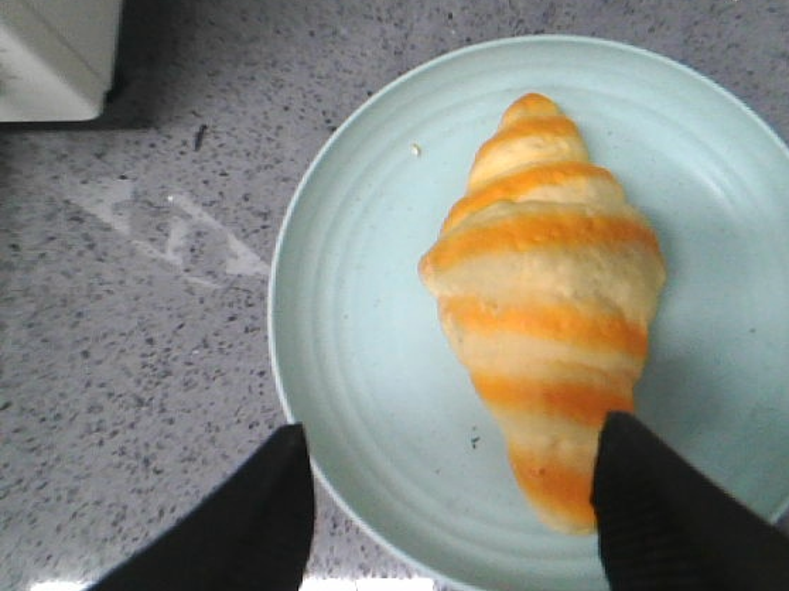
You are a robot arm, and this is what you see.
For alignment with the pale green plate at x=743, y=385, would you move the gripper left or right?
right
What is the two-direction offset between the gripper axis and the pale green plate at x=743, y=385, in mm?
106 right, 54 down
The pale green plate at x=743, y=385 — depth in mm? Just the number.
256
